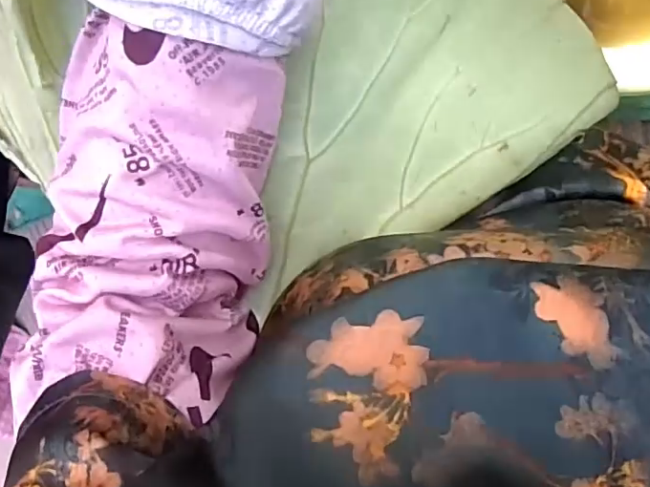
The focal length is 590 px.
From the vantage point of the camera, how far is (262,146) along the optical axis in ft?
0.831

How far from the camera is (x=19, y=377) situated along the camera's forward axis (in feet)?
0.731

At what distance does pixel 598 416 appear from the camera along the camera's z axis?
15.6cm

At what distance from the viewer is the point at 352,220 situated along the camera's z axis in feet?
1.009

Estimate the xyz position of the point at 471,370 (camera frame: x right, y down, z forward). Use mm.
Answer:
(46, 40, 178)

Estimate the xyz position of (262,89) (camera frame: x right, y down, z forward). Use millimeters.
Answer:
(-26, -61, 229)

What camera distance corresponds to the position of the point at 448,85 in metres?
0.275

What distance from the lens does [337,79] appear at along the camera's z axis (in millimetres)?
267

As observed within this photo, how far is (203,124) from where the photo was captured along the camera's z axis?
8.30 inches

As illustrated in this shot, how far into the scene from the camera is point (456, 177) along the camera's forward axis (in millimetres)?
277

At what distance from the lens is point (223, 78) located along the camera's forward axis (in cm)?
20.8
